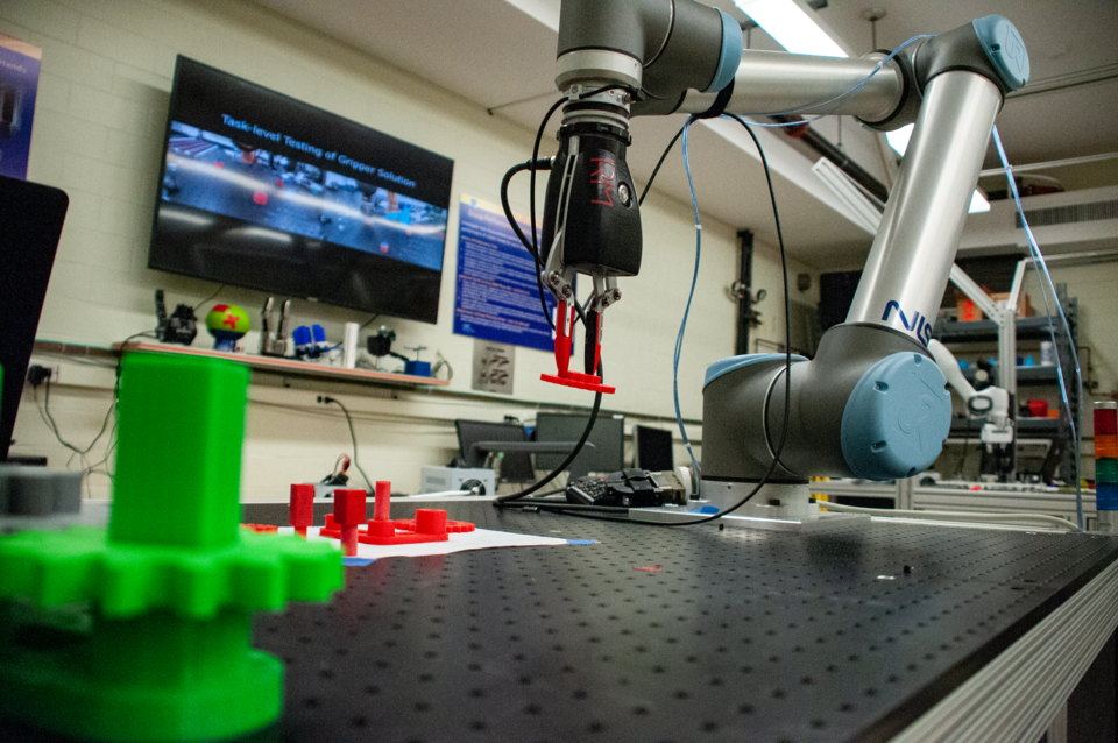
what is distance between the blue cable at 1053,332 and the wall-mounted tv monitor at 297,200
[feet]
Answer: 8.0ft
distance from camera to point 250,209? [feet]
Answer: 9.7ft
How far back is the computer monitor at 573,432 relative to the wall-mounted tv monitor at 297,200, as seen by the camera? [feet]
Answer: 2.5ft
Determine whether point 792,99 is positioned at a distance of less than 9.4ft from the camera.
Answer: yep
Camera-to-red peg at 349,517 range? [feet]
Answer: 2.6ft
What's the depth to the black cable at 533,172? [feet]
Answer: 3.7ft
From where this photo was taken, how far away is point 203,427? [feet]
Answer: 1.6ft
How far is the blue cable at 1053,332 from me, looking through this camera? [feet]
Answer: 5.7ft
